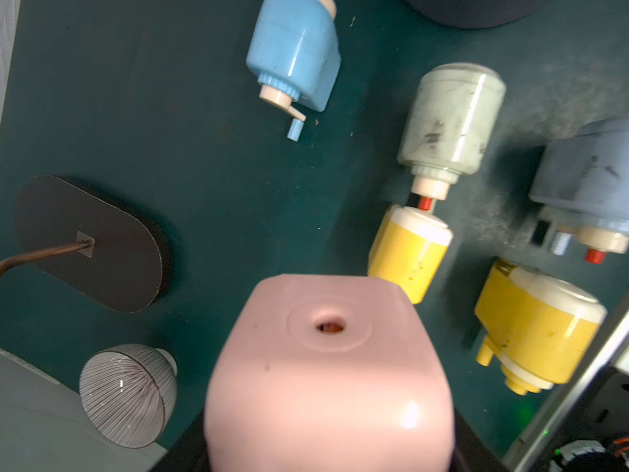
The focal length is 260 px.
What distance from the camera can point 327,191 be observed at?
0.916ft

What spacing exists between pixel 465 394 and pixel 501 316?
0.382 ft

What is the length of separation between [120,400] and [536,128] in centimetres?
53.8

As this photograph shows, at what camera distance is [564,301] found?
0.566ft

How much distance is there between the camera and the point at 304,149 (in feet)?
0.909

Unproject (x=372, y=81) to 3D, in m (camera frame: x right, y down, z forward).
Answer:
(0.057, -0.142, 0.252)

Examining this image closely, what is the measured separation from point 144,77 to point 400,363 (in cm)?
37.6

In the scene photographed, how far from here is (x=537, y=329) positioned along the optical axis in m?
0.182

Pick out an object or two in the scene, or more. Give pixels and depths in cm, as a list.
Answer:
- pink pencil sharpener (329, 367): 6.1 cm

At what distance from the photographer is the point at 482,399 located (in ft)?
0.914

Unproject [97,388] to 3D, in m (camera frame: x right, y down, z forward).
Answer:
(-0.259, 0.170, 0.333)

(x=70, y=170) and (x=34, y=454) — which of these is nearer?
(x=70, y=170)

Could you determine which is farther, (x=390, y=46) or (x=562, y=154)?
(x=390, y=46)

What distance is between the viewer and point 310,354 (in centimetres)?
6.4

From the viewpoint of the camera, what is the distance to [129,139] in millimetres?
321

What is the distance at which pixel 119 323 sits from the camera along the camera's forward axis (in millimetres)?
371

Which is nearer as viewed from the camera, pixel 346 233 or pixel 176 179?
pixel 346 233

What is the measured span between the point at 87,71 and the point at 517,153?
18.74 inches
